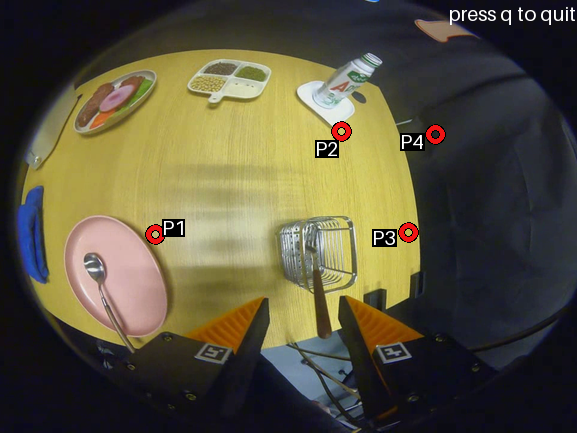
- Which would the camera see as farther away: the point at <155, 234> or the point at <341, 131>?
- The point at <341, 131>.
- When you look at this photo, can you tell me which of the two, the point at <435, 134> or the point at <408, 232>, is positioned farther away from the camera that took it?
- The point at <435, 134>.
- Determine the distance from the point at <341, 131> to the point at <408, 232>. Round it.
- ~35 centimeters.
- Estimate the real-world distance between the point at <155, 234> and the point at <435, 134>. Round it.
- ~95 centimeters.
